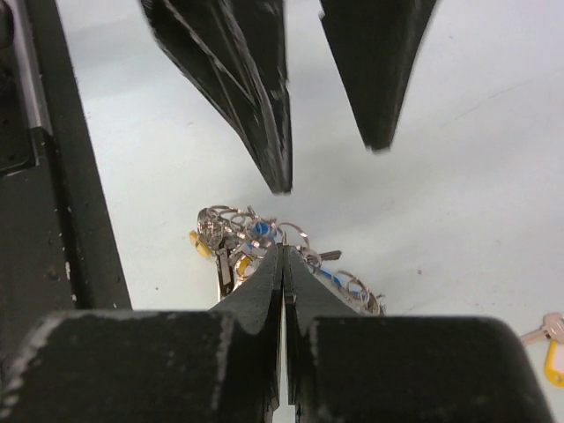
Camera distance of the spot at [48, 65]? I need it in centimetres. about 37 centimetres
From where the camera sits, does the loose yellow key at [551, 350] lie nearer than the spot at [455, 158]? (yes/no) yes
How far away from the viewer does the spot at [272, 132] sit? I need it in centimetres. about 12 centimetres
Distance of the spot at [189, 272] from the lens? I need it in centimetres. about 31 centimetres
